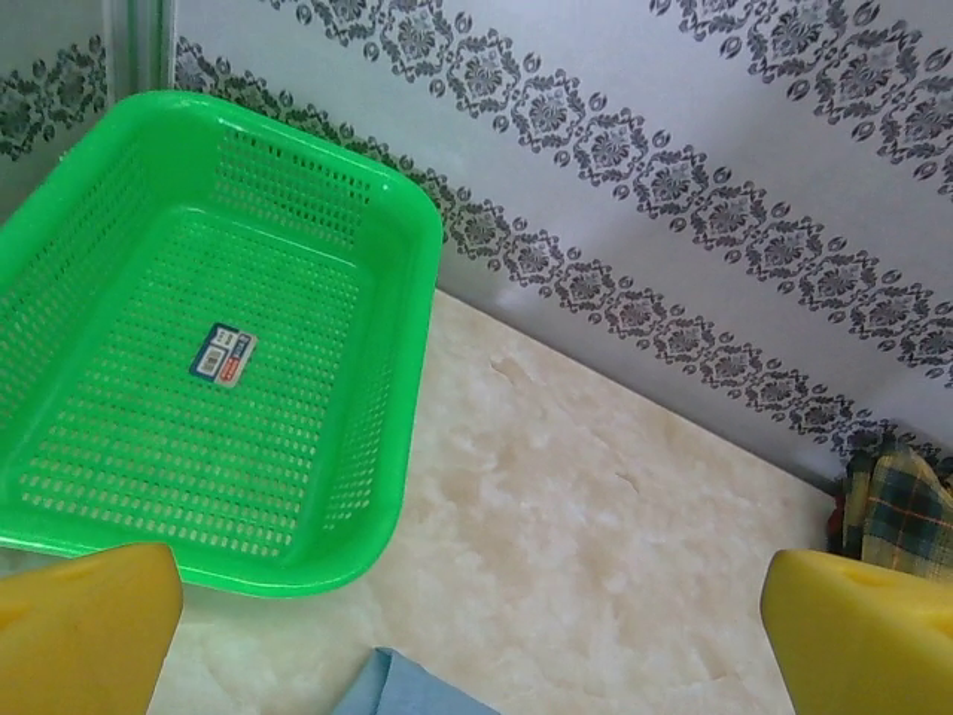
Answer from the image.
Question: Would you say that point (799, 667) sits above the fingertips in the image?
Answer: No.

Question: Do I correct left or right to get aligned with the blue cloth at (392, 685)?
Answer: Hmm, left.

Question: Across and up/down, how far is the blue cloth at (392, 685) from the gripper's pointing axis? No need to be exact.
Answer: It's 5 cm left and 26 cm down.

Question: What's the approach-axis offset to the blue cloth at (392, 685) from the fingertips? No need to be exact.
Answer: Approx. 16 cm.

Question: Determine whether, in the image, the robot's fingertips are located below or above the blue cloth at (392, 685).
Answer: The robot's fingertips appear above the blue cloth at (392, 685) in the image.

